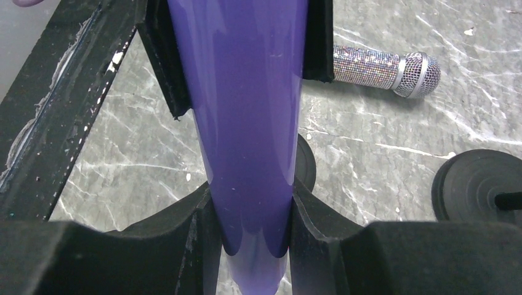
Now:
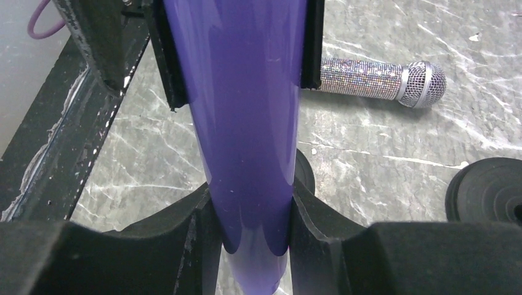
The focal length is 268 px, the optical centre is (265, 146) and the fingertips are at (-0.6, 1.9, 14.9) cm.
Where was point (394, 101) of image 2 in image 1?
[390, 90]
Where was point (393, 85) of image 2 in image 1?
[389, 74]
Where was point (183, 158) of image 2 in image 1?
[177, 139]
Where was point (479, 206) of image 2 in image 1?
[463, 194]
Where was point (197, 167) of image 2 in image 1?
[191, 148]
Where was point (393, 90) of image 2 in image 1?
[389, 79]
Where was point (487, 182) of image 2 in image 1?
[472, 172]
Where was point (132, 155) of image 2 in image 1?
[125, 134]
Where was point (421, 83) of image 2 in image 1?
[417, 74]
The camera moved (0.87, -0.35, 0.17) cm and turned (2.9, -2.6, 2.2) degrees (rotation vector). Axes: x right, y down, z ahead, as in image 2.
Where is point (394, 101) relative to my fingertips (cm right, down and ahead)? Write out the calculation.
Match in image 1: (390, 90)
Lens distortion: small
Corrected for the turn = (390, 90) rotated by (-2.9, 2.6, -2.2) degrees = (402, 98)
Disparity in x = 402 - 394 = 8 px, too small to triangulate
Estimated depth: about 31.6 cm
Right of the camera = (x - centre x) * depth / focal length = (394 - 265) * 31.6 / 268 = 15.2 cm
Down from the camera = (y - centre y) * depth / focal length = (101 - 146) * 31.6 / 268 = -5.3 cm
Offset = (right, down, depth) - fingertips = (15.2, -5.3, 31.6) - (-0.6, 1.9, 14.9) = (15.8, -7.2, 16.7) cm
Is that point where the fingertips would close? no
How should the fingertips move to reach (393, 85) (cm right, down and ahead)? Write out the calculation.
Match in image 1: (389, 74)
Lens distortion: small
Corrected for the turn = (389, 74) rotated by (-2.9, 2.6, -2.2) degrees = (400, 82)
Disparity in x = 400 - 393 = 7 px, too small to triangulate
Estimated depth: about 28.1 cm
Right of the camera = (x - centre x) * depth / focal length = (393 - 265) * 28.1 / 268 = 13.4 cm
Down from the camera = (y - centre y) * depth / focal length = (85 - 146) * 28.1 / 268 = -6.4 cm
Offset = (right, down, depth) - fingertips = (13.4, -6.4, 28.1) - (-0.6, 1.9, 14.9) = (14.0, -8.3, 13.2) cm
Is that point where the fingertips would close? no
